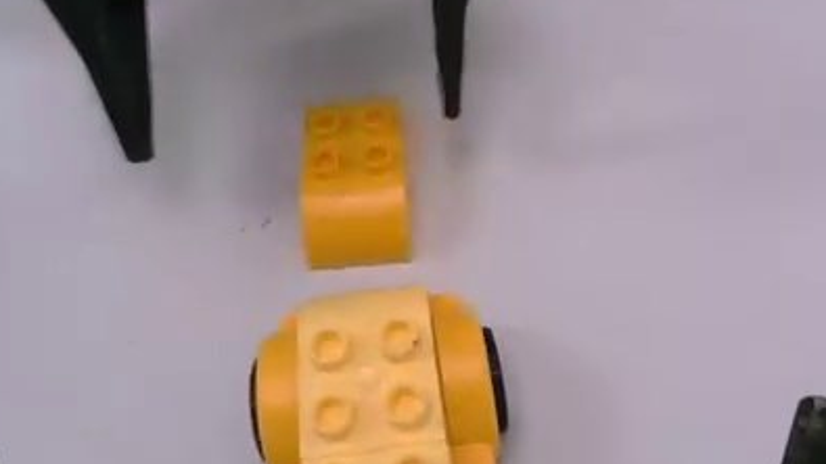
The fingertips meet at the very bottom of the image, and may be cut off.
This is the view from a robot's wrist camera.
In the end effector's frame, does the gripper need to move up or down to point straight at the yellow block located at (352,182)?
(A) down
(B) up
(A) down
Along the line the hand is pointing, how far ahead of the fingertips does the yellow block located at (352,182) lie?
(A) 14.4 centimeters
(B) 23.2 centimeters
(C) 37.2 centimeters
(A) 14.4 centimeters
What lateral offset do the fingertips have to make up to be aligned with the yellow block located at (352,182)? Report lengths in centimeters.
Left 1.0 centimeters.
